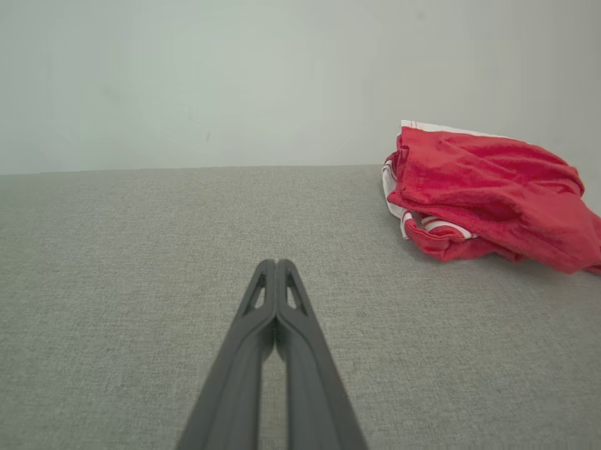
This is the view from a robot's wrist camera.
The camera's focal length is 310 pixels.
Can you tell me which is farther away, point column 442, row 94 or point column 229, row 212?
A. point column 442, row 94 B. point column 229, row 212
A. point column 442, row 94
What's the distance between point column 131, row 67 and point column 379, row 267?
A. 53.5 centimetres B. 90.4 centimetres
A. 53.5 centimetres
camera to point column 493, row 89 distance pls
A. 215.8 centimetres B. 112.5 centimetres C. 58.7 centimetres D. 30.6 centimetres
C. 58.7 centimetres
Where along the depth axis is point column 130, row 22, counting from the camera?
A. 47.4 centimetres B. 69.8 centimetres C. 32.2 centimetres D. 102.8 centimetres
A. 47.4 centimetres
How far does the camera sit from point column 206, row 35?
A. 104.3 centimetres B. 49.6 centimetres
B. 49.6 centimetres
